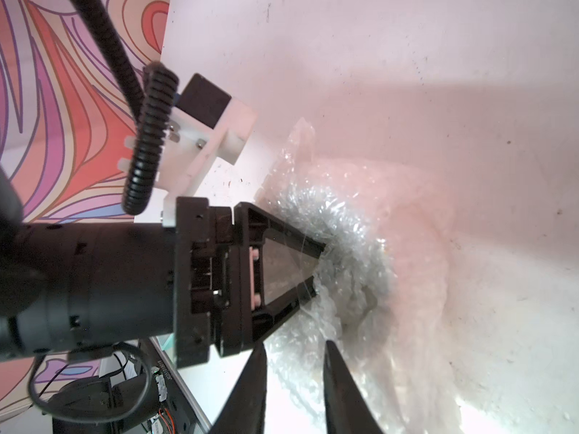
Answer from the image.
### Please identify which of the surface at <494, 403> and the surface at <97, 174> is nearest the camera.
the surface at <494, 403>

### How far is the surface at <86, 189> to the surface at <97, 174>?
roughly 35 mm

### Camera distance of the surface at <540, 346>?
roughly 134 mm

### Tell which is farther away: the surface at <72, 333> or the surface at <88, 117>.
the surface at <88, 117>

### Okay, the surface at <86, 189> versus the surface at <357, 133>: which one's closer to the camera?
the surface at <357, 133>

